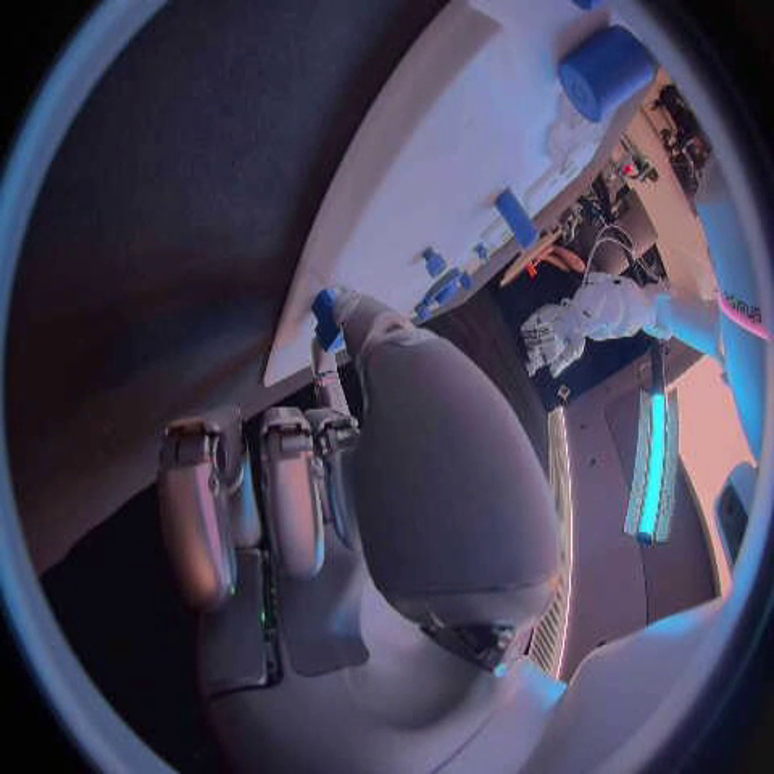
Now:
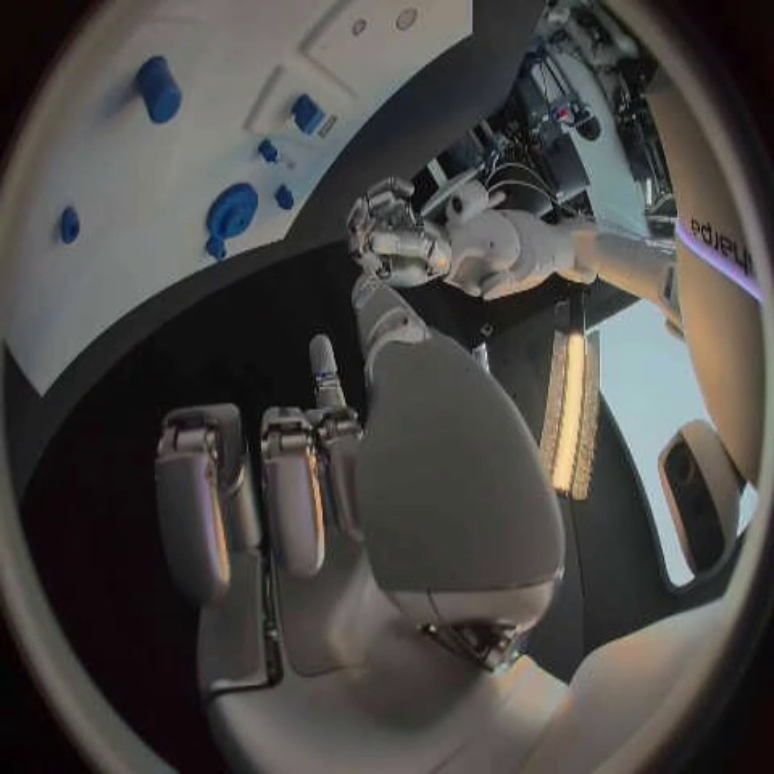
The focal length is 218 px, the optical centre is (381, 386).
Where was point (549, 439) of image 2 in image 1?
[637, 492]
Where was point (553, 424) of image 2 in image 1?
[641, 478]
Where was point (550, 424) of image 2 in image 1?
[638, 479]
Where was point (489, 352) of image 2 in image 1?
[566, 415]
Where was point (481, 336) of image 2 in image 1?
[558, 399]
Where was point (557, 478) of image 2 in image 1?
[643, 525]
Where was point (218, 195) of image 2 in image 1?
[442, 275]
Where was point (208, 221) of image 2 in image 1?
[428, 292]
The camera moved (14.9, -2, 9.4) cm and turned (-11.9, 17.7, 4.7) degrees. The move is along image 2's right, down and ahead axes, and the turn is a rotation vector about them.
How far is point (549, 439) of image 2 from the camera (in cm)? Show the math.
In image 1: (637, 492)
Lens distortion: too large to triangulate
Depth by eye ≈ 42.6 cm
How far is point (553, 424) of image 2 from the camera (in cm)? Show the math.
In image 1: (641, 478)
Lens distortion: too large to triangulate
Depth by eye ≈ 43.0 cm
